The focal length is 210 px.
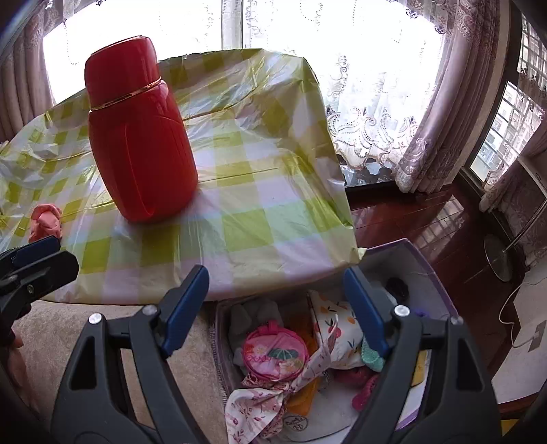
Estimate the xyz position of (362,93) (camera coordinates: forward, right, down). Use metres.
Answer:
(0.745, 0.368, -0.511)

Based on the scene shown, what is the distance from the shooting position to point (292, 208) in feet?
0.907

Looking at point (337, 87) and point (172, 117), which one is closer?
point (172, 117)

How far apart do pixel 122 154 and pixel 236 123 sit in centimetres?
31.7

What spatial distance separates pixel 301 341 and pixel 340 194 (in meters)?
0.198

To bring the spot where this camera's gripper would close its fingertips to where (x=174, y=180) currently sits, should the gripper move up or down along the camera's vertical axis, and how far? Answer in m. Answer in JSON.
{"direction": "up", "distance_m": 0.074}

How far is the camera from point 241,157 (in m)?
0.349

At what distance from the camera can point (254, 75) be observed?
17.18 inches

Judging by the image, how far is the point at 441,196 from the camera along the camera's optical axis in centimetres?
129.1

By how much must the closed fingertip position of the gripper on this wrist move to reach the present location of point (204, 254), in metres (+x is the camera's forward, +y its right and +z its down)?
(0.097, -0.084, 0.012)

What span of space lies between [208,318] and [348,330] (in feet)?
0.557

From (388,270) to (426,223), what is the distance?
1097 mm

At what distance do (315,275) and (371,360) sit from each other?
0.156 m

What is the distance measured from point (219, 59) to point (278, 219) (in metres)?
0.523

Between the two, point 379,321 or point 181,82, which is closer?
point 379,321

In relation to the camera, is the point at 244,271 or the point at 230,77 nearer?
the point at 244,271

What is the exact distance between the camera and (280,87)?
1.098 feet

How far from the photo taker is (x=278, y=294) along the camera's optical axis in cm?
26.1

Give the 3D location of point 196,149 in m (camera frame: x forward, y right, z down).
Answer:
(0.365, -0.151, -0.120)

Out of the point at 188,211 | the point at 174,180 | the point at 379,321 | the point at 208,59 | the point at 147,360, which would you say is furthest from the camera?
the point at 208,59

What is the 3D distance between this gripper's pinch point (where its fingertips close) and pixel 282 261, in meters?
0.099

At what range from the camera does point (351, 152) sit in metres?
1.039

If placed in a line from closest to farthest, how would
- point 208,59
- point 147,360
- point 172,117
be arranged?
point 147,360 < point 172,117 < point 208,59

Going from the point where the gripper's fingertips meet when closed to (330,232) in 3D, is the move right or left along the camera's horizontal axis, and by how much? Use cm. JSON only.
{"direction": "right", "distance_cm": 6.5}

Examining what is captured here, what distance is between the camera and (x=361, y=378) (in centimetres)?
20.9

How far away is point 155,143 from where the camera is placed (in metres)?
0.183

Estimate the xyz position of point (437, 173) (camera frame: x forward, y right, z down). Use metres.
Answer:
(0.972, 0.959, -0.233)
